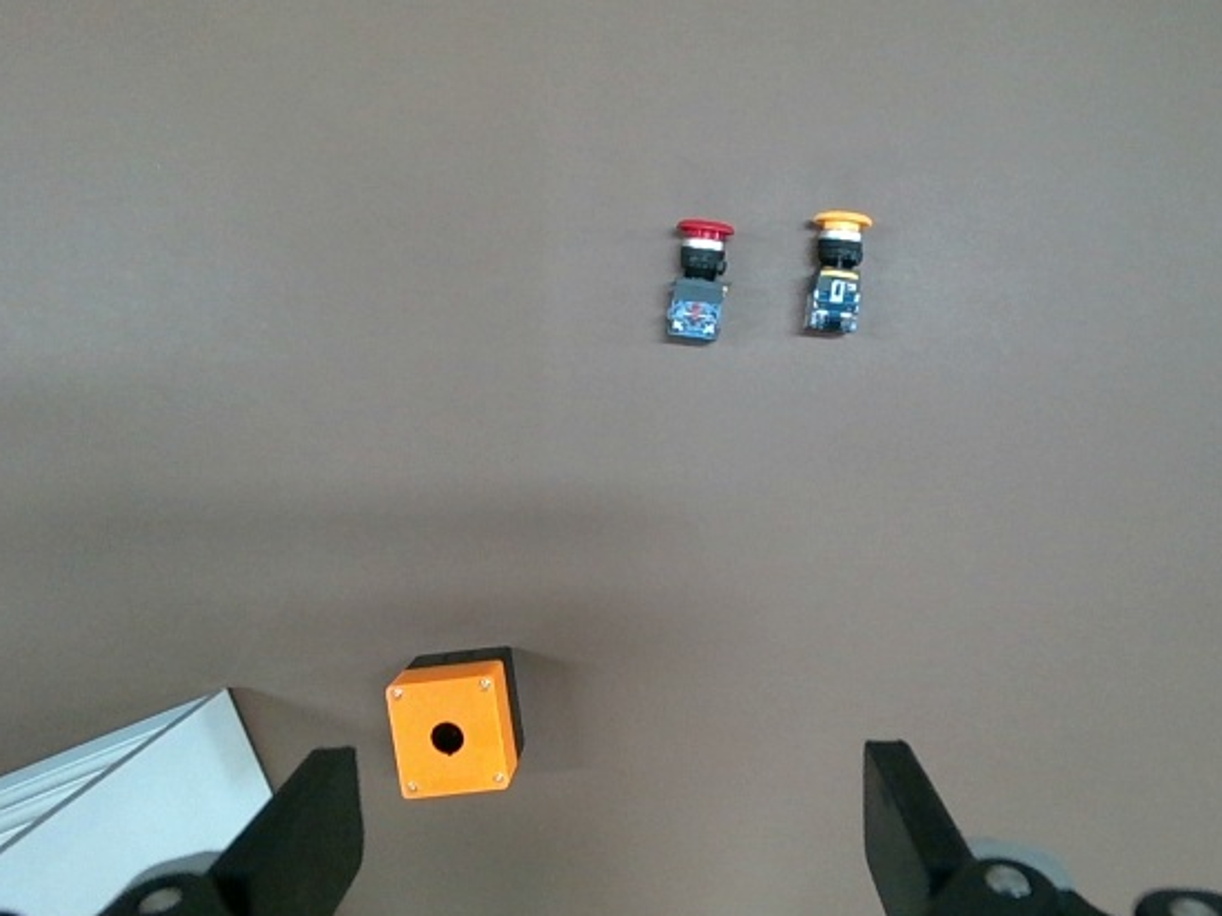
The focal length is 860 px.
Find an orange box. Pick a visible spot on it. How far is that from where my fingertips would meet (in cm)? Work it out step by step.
Where the fingertips would meet: pixel (611, 759), depth: about 16.4 cm
Orange box: pixel (453, 708), depth: about 55.7 cm
Forward = object depth - fingertip depth = 55.7 - 16.4 = 39.3 cm
Right of the fingertips: about -12.9 cm
Down from the fingertips: about 11.0 cm
Straight-line distance = sqrt(forward^2 + right^2 + down^2) = sqrt(39.3^2 + (-12.9)^2 + 11.0^2) = 42.8 cm
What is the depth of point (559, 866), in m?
0.633
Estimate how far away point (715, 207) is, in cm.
58.6
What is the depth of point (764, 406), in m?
0.599
